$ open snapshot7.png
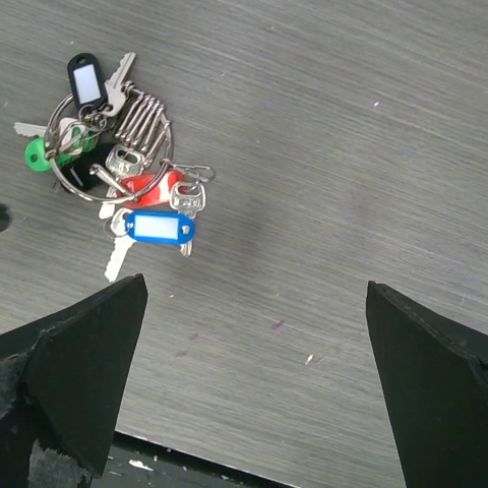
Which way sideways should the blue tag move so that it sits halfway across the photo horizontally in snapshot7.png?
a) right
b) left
a)
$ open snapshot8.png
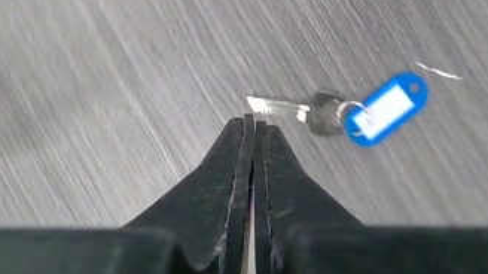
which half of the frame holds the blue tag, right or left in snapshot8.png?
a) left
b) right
b)
